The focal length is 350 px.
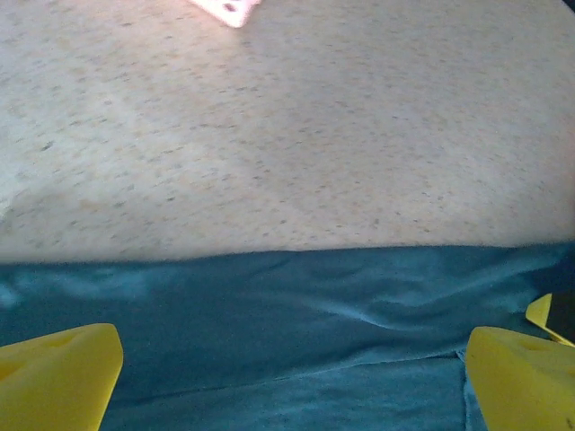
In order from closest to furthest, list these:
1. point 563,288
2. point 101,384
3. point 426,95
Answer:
point 101,384 → point 426,95 → point 563,288

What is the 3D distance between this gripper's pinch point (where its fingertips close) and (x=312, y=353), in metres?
0.219

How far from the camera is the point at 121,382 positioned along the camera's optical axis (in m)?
0.238

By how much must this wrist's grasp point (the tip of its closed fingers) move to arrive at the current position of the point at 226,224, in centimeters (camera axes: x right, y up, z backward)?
(-4.9, 2.7, -18.3)

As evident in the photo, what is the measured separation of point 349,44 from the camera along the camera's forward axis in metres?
0.330

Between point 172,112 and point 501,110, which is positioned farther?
point 501,110

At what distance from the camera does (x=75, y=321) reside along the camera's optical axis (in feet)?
0.751

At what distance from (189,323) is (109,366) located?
177 millimetres

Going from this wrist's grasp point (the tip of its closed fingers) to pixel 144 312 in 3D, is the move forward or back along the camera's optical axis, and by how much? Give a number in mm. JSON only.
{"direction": "forward", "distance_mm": 155}

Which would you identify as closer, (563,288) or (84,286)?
(84,286)

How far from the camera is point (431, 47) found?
371 mm

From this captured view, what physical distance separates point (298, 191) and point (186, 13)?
0.550 feet

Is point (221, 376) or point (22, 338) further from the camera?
point (221, 376)

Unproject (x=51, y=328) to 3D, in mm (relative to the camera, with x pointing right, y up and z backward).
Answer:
(-153, -73, -224)

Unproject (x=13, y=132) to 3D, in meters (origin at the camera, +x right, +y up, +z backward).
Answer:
(-0.179, 0.054, -0.226)

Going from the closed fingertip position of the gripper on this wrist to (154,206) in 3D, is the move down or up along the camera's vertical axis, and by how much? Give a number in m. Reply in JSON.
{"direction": "up", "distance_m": 0.040}

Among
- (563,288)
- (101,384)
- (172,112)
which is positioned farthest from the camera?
(563,288)

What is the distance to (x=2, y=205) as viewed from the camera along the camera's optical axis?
0.727 feet

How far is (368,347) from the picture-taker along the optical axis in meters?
0.315

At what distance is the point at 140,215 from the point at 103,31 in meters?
0.135

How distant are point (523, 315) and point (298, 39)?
1.219 feet

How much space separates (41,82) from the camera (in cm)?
23.3

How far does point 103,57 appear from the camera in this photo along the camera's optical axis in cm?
24.8

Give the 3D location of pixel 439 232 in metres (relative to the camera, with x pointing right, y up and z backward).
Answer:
(0.157, -0.018, -0.360)

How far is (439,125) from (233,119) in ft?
0.732

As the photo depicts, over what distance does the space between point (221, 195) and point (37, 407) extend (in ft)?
0.711

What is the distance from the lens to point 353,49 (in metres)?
0.332
